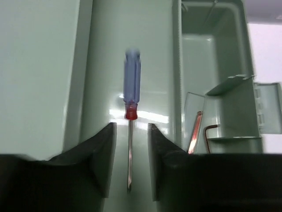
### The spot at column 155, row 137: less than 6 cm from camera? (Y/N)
N

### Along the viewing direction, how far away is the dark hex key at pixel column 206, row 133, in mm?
375 mm

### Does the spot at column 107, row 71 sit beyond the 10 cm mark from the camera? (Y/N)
Y

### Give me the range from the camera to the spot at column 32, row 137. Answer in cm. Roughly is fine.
18 cm

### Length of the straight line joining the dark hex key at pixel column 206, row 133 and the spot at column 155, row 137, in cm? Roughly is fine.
30 cm

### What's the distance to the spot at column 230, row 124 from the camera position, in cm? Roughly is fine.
35 cm

